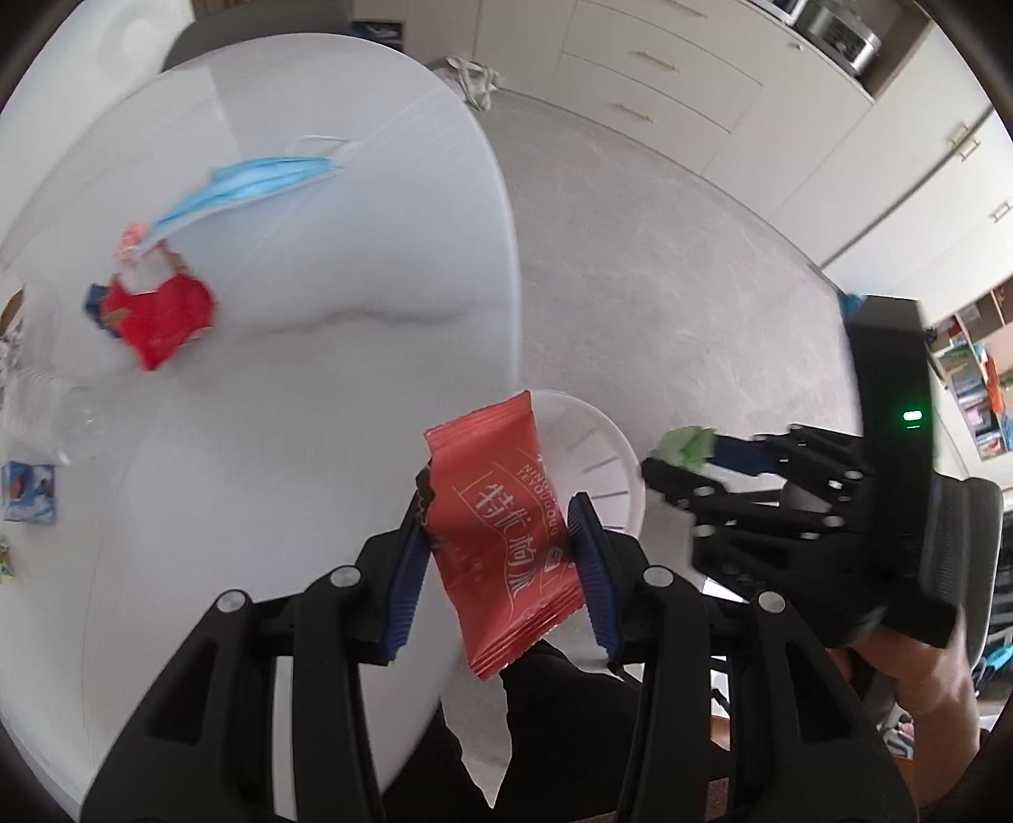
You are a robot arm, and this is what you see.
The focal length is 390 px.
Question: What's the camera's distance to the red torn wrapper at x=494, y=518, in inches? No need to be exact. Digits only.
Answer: 4

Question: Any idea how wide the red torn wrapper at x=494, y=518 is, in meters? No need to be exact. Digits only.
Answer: 0.04

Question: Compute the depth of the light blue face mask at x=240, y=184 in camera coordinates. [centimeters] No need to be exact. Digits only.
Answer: 20

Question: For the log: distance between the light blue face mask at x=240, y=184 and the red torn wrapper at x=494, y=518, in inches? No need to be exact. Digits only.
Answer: 11

